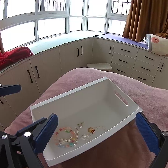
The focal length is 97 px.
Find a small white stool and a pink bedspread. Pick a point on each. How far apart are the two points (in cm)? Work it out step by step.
Small white stool: at (99, 66), depth ≈ 142.6 cm
Pink bedspread: at (167, 114), depth ≈ 32.0 cm
Offset in the image plane ≈ 49.0 cm
Depth offset = 142.6 - 32.0 = 110.6 cm
Total distance = √(offset in the image plane² + depth offset²) = √(49.0² + 110.6²) = 121.0 cm
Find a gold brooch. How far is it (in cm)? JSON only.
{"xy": [91, 130], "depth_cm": 30.2}
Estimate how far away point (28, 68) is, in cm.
65.5
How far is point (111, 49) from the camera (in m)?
1.36
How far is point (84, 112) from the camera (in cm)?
35.5
